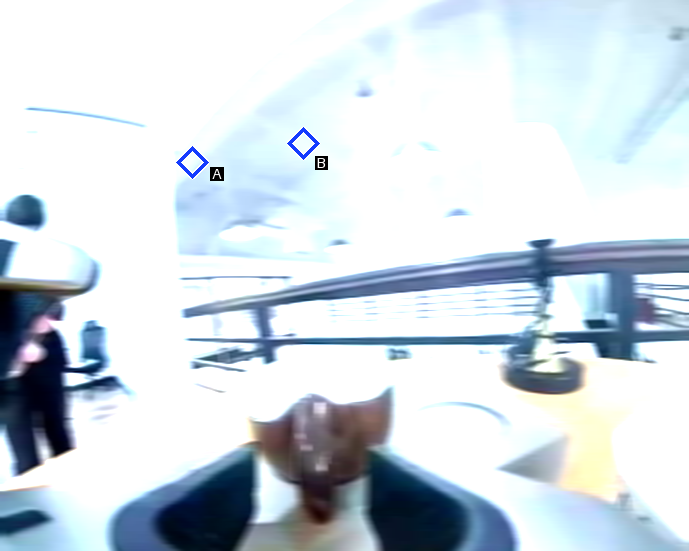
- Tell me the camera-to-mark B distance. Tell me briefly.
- It's roughly 11.9 feet from the lens.
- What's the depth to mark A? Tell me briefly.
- Maybe 5.5 feet.
